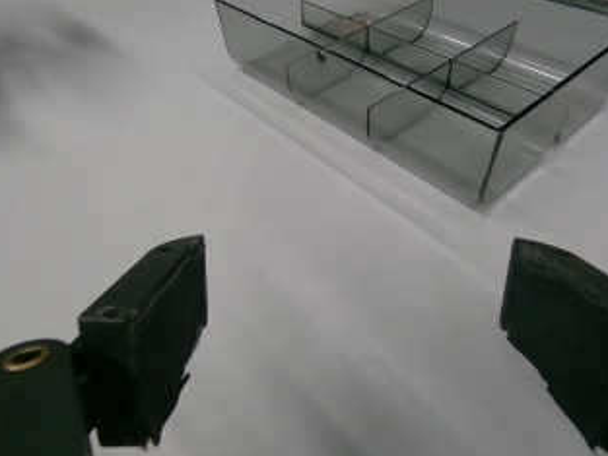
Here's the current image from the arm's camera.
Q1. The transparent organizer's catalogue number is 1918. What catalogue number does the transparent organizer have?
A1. The transparent organizer's catalogue number is 1918.

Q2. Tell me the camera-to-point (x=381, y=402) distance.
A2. roughly 131 mm

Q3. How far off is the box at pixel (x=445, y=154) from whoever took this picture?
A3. roughly 168 mm

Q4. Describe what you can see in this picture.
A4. Two dark gripper fingers reach in over a pale, smooth surface, with a clear plastic tray split into compartments near the top right.

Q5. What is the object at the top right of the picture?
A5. A clear divided tray

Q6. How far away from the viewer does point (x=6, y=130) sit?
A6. roughly 253 mm

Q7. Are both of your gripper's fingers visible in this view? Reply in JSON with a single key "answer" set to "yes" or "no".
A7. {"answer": "yes"}

